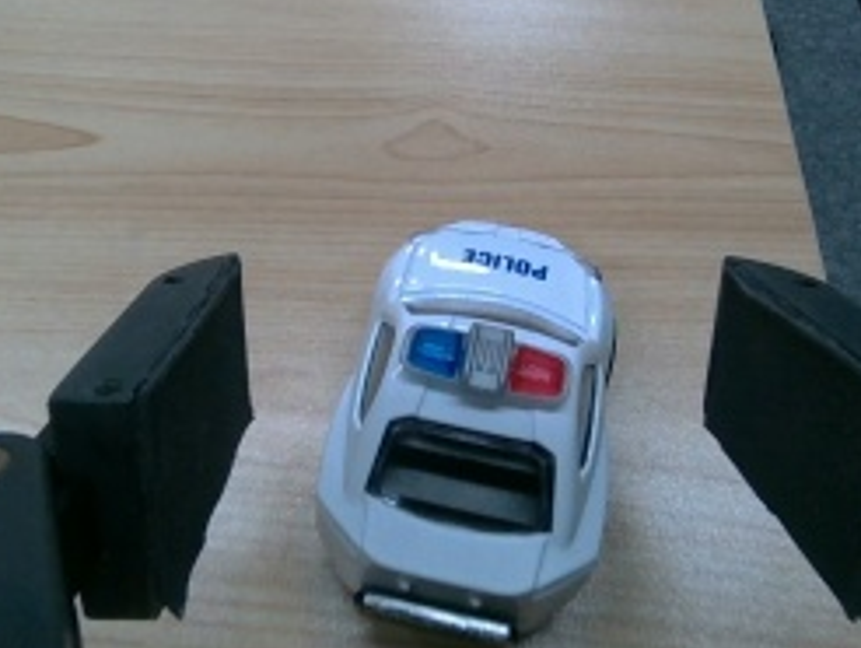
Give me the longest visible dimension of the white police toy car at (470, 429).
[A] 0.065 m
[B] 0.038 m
A
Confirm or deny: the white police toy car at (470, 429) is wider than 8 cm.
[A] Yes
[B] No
B
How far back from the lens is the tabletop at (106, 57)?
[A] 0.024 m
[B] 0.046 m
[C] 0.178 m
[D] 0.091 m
C
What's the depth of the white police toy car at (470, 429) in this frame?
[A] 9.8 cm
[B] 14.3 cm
A
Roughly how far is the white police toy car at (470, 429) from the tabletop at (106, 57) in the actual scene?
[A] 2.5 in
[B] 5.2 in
B
